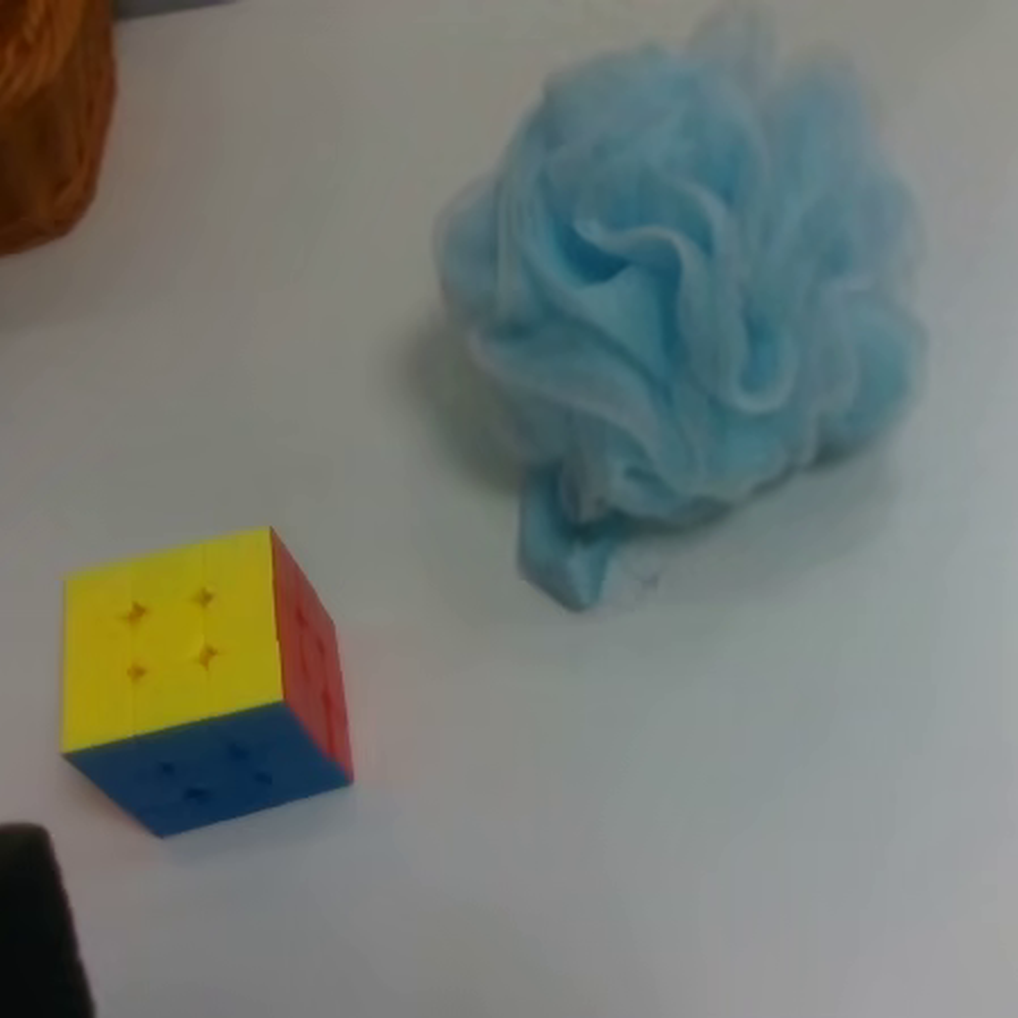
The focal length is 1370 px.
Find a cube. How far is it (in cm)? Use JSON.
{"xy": [198, 674], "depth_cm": 28.5}
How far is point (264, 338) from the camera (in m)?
0.412
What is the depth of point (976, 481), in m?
0.369
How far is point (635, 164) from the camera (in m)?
0.298
